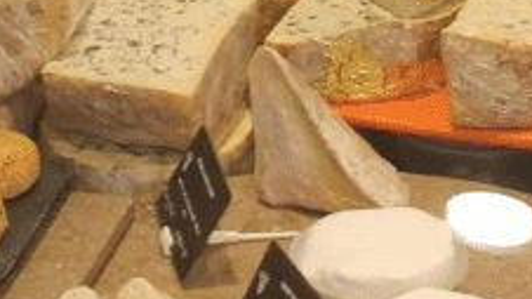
Can you tell how far the soft white cheese disc at (377, 257) is from the camera?
(A) 5.2 ft
(B) 3.7 ft
(C) 2.6 ft
=> A
please estimate depth for the orange display tray at (443, 128)
(A) 0.8 ft
(B) 1.5 ft
(C) 3.0 ft
(D) 6.0 ft
=> D
The soft white cheese disc at (377, 257) to the orange display tray at (443, 128), how far?
(A) 0.8 ft
(B) 0.6 ft
=> A
